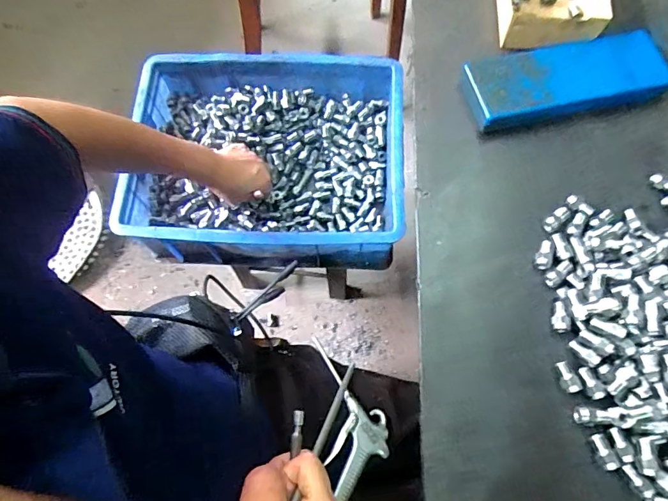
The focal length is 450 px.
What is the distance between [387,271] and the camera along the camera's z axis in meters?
1.098

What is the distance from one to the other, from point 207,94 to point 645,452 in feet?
2.373

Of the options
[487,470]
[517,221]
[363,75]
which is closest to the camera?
[487,470]

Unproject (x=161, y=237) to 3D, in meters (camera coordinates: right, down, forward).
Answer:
(-0.232, -0.018, 0.598)

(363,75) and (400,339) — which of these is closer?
(363,75)

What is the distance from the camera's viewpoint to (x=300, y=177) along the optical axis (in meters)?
0.750

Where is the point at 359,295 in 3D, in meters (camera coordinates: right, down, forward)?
(0.061, 0.110, 1.086)

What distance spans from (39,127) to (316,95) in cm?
46.8

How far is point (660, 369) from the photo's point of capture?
1.320ft

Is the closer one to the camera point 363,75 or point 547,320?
point 547,320

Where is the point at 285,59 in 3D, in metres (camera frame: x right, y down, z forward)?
(-0.074, -0.294, 0.686)

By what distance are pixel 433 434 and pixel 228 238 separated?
345mm

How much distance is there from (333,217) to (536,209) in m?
0.322

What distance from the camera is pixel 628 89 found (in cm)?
53.8

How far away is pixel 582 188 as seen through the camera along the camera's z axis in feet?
1.717

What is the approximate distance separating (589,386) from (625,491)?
0.090 metres

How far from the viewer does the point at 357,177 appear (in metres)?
0.751

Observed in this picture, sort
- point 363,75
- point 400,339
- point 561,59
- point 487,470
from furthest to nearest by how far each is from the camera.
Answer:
point 400,339 > point 363,75 > point 561,59 > point 487,470

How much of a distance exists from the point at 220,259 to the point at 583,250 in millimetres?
503

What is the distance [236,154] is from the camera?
60.4cm

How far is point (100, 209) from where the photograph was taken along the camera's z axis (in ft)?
3.736

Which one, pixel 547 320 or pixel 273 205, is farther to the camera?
pixel 273 205

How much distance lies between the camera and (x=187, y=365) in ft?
1.737
